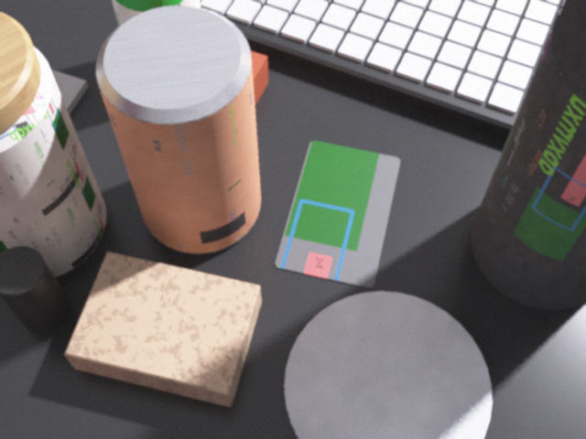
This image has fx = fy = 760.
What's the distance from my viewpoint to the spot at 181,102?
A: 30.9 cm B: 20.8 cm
A: 30.9 cm

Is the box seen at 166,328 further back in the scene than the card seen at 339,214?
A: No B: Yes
A: No

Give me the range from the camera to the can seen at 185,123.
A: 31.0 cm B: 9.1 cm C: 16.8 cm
A: 31.0 cm

